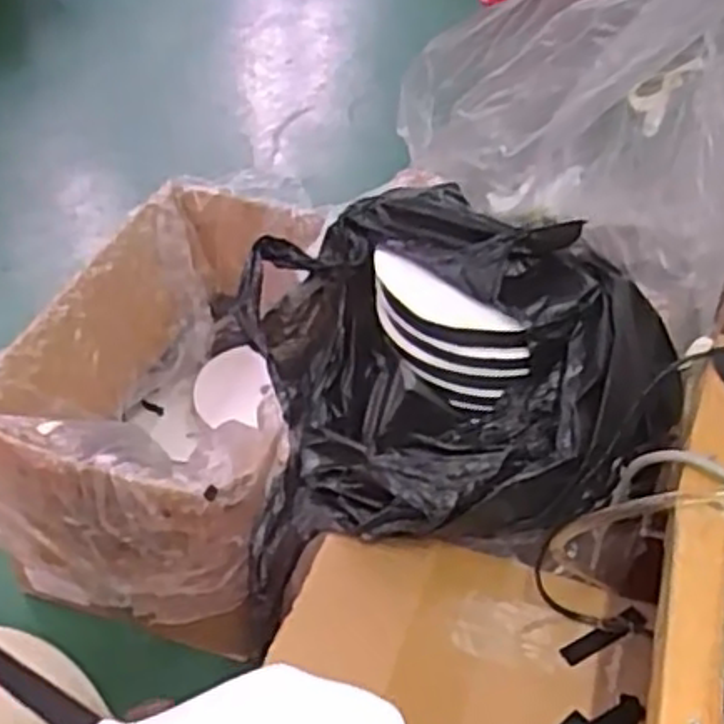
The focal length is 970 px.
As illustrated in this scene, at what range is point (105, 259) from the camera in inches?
49.10

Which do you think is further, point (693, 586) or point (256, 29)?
point (256, 29)

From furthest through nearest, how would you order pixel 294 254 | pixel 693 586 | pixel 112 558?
pixel 112 558 → pixel 294 254 → pixel 693 586

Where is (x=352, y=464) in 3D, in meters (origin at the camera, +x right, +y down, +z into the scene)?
(-0.007, 0.083, 0.784)

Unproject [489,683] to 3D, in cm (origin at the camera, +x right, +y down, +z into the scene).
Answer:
(8.8, 22.1, 65.9)

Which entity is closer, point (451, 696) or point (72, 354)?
point (451, 696)

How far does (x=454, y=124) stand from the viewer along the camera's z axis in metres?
0.691

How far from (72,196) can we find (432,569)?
148.6cm

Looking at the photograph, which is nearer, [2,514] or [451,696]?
[451,696]

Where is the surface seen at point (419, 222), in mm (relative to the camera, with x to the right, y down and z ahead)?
(52, -125, 876)

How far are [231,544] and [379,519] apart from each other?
12.37 inches

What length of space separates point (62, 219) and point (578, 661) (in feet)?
4.916

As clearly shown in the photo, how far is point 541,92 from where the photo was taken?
0.653m

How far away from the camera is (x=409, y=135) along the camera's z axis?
77.2 centimetres

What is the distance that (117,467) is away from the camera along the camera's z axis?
100.3 centimetres

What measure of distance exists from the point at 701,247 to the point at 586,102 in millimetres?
150

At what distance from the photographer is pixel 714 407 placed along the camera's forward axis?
56.0cm

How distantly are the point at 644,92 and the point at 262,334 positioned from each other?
0.398 m

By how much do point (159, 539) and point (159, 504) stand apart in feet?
0.180

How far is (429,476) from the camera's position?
714mm

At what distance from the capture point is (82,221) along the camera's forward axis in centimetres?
191.3

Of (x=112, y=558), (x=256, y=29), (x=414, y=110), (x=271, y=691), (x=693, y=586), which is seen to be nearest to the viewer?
(x=271, y=691)

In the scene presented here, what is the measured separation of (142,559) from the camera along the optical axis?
1.075m
